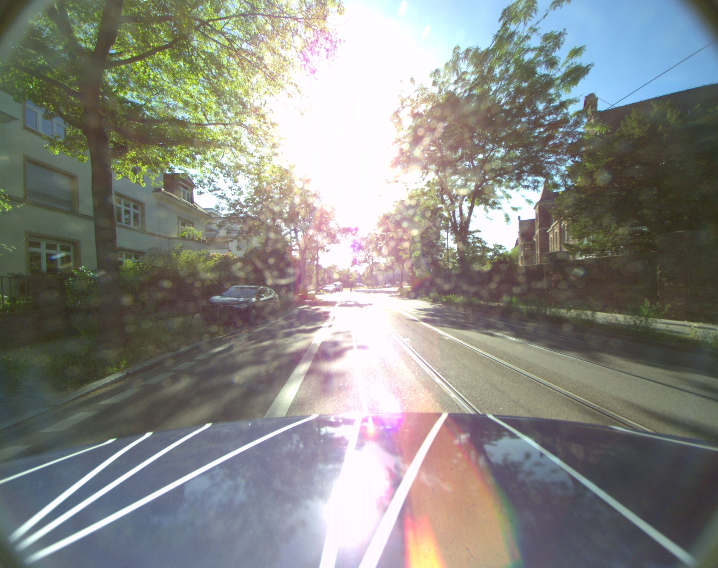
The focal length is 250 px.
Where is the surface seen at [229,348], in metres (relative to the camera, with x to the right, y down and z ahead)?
(-3.75, 1.75, 7.21)

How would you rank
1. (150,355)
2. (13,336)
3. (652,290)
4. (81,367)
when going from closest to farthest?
(81,367) → (150,355) → (13,336) → (652,290)

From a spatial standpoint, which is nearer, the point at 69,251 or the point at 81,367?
the point at 81,367

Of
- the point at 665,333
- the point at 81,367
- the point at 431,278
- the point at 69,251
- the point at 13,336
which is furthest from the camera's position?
the point at 431,278

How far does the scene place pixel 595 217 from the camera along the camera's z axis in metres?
13.8

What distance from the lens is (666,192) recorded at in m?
10.7

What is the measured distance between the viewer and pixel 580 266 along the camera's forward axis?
11.3 metres

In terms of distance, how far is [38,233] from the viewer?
10.8 metres

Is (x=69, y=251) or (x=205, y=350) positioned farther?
(x=69, y=251)

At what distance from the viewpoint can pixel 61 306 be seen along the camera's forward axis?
285 inches

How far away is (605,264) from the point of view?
1019cm

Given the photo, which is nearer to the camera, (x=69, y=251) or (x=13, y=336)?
(x=13, y=336)

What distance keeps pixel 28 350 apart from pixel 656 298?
18.7 metres

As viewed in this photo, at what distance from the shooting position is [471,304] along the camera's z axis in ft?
48.6

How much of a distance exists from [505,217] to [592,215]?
481 cm

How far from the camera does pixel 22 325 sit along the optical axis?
6372mm

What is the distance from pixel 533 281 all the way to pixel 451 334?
9243 mm

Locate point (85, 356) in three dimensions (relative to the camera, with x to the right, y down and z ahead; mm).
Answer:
(-5908, 1487, 5412)

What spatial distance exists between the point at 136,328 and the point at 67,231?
1129cm

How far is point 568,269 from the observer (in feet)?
39.0

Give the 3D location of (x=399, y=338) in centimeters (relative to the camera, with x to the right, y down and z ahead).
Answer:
(118, 157, 769)

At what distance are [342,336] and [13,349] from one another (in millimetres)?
8176

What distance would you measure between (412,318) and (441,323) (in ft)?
5.31
